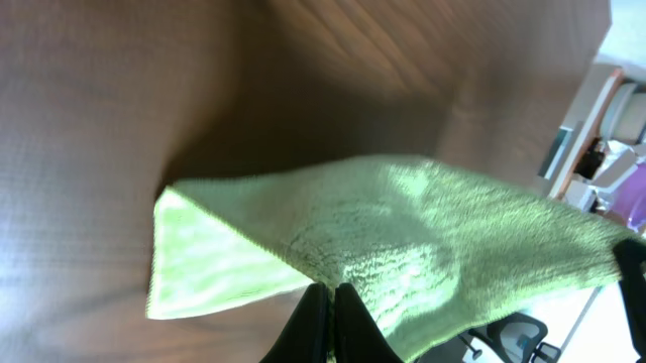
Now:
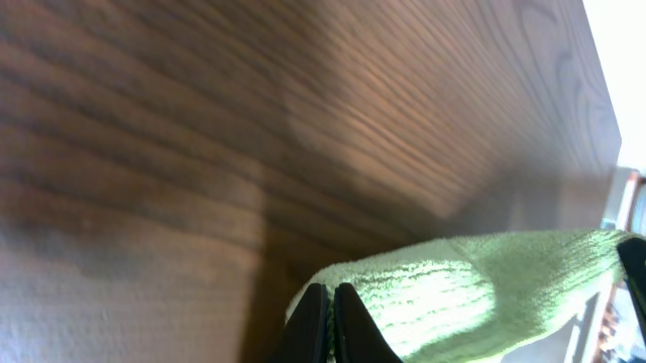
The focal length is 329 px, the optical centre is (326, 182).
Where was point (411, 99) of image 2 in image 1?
out of view
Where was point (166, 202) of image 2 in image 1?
out of view
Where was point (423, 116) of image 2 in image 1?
out of view
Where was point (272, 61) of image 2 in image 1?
out of view
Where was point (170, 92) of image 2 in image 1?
out of view
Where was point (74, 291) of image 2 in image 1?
out of view
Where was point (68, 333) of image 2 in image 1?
out of view
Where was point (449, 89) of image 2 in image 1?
out of view
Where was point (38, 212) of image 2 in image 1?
out of view
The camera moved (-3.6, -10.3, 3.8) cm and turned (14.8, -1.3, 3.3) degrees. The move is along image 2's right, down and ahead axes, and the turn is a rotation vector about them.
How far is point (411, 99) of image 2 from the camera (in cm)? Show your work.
Same point in image 1: out of view, so can't triangulate
Estimated depth ≈ 19.8 cm
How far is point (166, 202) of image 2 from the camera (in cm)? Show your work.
Same point in image 1: out of view, so can't triangulate
Estimated depth ≈ 11.6 cm
